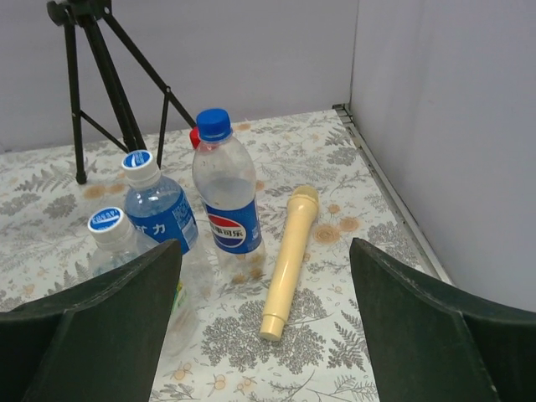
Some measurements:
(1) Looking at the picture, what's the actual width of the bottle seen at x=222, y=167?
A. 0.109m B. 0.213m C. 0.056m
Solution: C
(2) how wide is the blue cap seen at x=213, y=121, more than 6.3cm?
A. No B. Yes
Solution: A
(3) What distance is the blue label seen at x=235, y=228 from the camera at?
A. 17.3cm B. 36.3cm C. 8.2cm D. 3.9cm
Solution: B
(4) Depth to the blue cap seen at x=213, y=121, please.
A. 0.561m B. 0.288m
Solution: B
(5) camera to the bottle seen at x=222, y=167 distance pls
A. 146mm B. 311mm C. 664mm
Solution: B
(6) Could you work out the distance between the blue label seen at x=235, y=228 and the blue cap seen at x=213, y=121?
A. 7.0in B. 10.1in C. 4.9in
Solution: C
